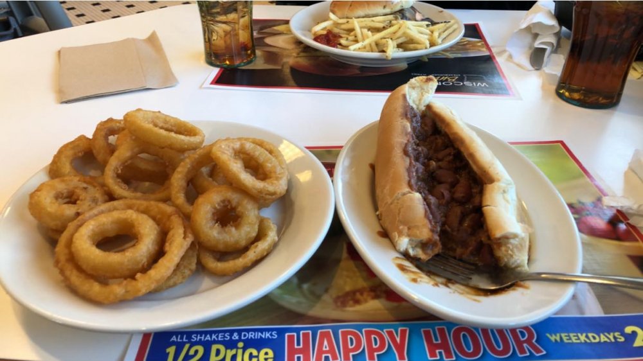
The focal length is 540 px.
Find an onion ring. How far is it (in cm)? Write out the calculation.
Position in the image: (141, 280)
Edge pixels: (63, 279), (189, 227)
Span in the image = √((189 - 63)² + (279 - 227)²) = 136 px
Actual span ≈ 9.0 cm
Distance from the camera = focal length · actual span / span in the image = 540 · 9.0 / 136 = 35.7 cm
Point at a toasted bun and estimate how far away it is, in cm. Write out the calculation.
Position in the image: (411, 203)
Edge pixels: (384, 103), (519, 269)
Span in the image = √((519 - 384)² + (269 - 103)²) = 214 px
Actual span ≈ 16.7 cm
Distance from the camera = focal length · actual span / span in the image = 540 · 16.7 / 214 = 42.1 cm
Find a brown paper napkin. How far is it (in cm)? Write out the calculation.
Position in the image: (114, 69)
Edge pixels: (58, 75), (166, 61)
Span in the image = √((166 - 58)² + (75 - 61)²) = 109 px
Actual span ≈ 12.9 cm
Distance from the camera = focal length · actual span / span in the image = 540 · 12.9 / 109 = 63.9 cm
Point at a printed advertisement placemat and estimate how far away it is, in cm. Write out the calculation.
Position in the image: (340, 76)
Edge pixels: (214, 70), (505, 76)
Span in the image = √((505 - 214)² + (76 - 70)²) = 291 px
Actual span ≈ 36.7 cm
Distance from the camera = focal length · actual span / span in the image = 540 · 36.7 / 291 = 68.1 cm
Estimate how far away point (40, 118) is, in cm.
56.9
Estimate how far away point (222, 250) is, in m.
0.39
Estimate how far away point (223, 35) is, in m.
0.66
